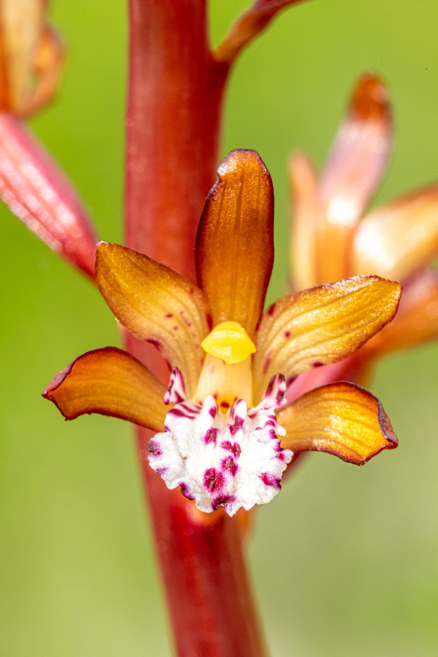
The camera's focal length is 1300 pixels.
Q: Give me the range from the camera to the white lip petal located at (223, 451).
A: The white lip petal located at (223, 451) sits about 4.6 cm away.
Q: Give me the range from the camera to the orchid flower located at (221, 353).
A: The orchid flower located at (221, 353) sits about 4.7 cm away.
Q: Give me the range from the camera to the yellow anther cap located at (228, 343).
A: The yellow anther cap located at (228, 343) sits about 4.7 cm away.
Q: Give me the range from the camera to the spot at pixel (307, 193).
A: The spot at pixel (307, 193) sits about 6.3 cm away.
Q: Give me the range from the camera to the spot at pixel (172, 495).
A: The spot at pixel (172, 495) sits about 5.3 cm away.
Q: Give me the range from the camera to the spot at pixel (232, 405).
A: The spot at pixel (232, 405) sits about 4.7 cm away.
